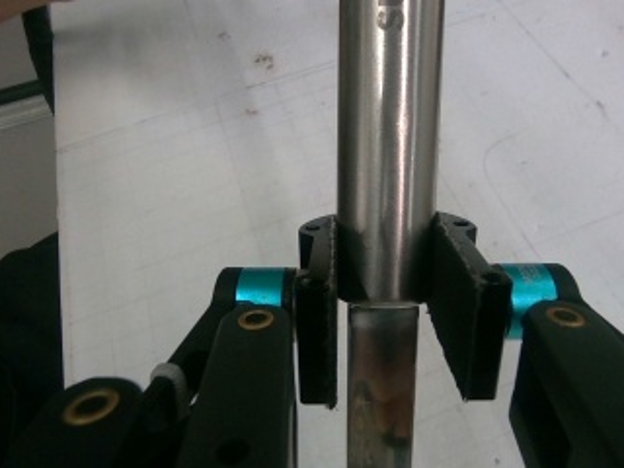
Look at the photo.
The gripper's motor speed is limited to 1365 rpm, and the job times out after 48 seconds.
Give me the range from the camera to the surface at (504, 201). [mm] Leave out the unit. 258
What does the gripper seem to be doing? Gripping or positioning a metal object
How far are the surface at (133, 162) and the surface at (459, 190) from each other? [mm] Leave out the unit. 228
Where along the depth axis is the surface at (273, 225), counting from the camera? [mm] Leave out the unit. 272
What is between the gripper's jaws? A shiny metal cylinder
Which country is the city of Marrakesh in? Morocco
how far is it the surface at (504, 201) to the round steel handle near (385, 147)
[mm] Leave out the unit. 198
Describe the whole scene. A black two-fingered gripper with blue-green bands at its joints has its jaws on either side of a shiny, upright-looking metal piece. Below it in the picture is a narrower, flat-looking reflective part. Behind them is a whitish surface with faint lines and a few brownish marks, and there are dark shapes at the left edge.
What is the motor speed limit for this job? The motor speed is limited to 1365 rpm.
